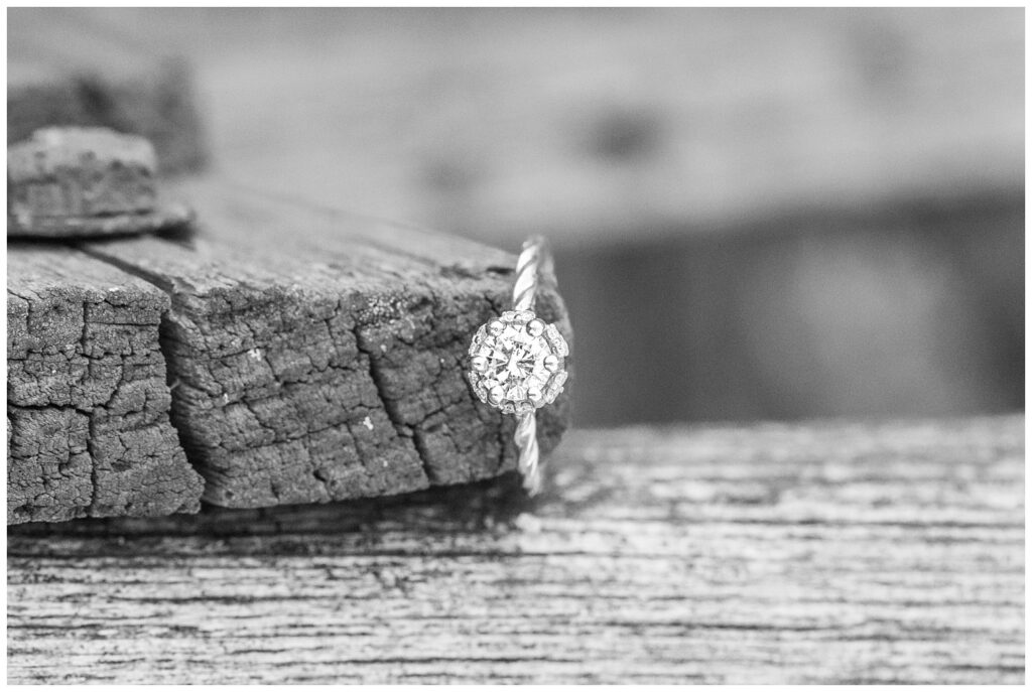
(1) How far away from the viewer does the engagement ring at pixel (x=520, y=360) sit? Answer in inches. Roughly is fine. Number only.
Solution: 5
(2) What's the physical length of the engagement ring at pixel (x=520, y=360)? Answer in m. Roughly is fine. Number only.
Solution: 0.02
